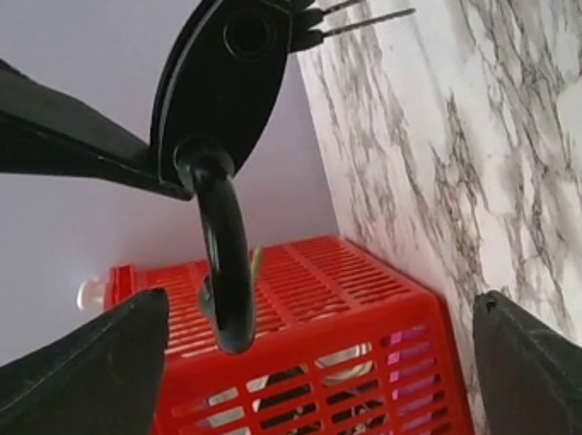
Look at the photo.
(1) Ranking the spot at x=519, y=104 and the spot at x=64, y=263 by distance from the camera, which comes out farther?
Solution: the spot at x=64, y=263
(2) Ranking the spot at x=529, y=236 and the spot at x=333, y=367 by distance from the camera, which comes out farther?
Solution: the spot at x=333, y=367
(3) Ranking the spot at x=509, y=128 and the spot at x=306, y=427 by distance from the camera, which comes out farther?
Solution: the spot at x=306, y=427
